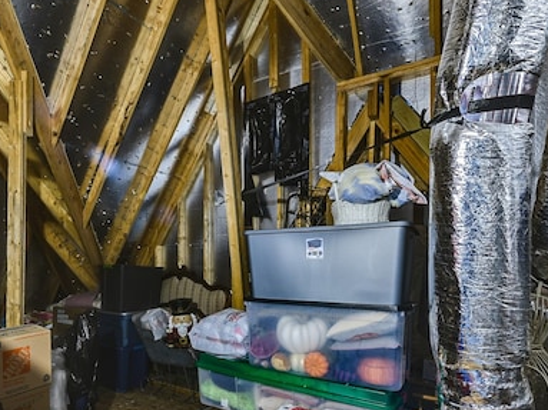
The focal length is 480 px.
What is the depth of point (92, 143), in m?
3.44
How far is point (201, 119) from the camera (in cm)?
386.8
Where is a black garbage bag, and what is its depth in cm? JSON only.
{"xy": [82, 377], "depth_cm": 273.7}
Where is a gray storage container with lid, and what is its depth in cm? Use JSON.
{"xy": [332, 263], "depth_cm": 197.4}
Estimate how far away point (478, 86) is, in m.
1.30
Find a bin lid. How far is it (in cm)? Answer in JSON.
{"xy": [304, 385], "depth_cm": 202.2}
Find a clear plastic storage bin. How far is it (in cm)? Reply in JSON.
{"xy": [286, 390], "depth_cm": 208.4}
